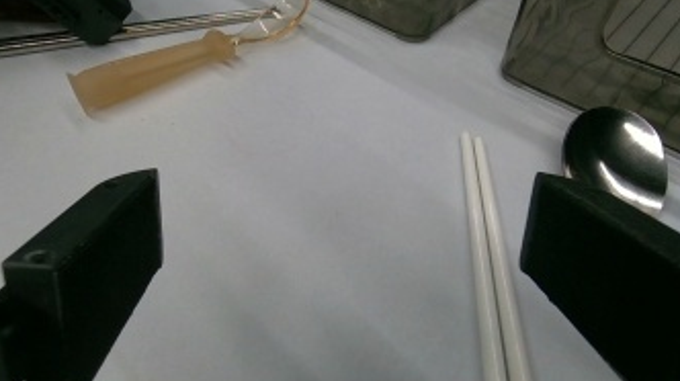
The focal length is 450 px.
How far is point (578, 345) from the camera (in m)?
0.131
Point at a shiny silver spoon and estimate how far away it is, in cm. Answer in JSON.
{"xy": [611, 146], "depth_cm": 16.1}
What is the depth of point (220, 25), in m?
0.256
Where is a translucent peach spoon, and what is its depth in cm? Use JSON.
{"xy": [117, 80], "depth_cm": 20.8}
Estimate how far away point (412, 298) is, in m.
0.143
